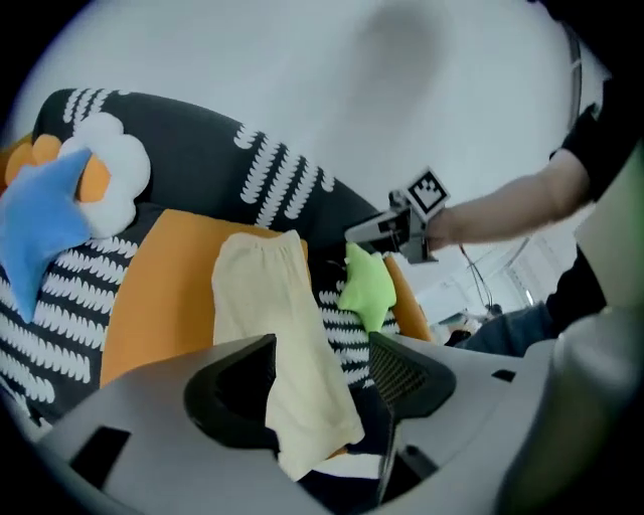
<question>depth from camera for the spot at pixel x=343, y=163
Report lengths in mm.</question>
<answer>456 millimetres</answer>
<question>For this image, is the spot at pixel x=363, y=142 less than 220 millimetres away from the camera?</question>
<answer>no</answer>
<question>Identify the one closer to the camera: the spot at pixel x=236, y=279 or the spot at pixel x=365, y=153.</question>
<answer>the spot at pixel x=236, y=279</answer>
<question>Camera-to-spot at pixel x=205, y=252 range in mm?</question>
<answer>252 millimetres</answer>
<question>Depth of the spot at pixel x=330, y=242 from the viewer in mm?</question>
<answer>585 millimetres</answer>
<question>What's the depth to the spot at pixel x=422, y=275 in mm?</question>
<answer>970 millimetres</answer>
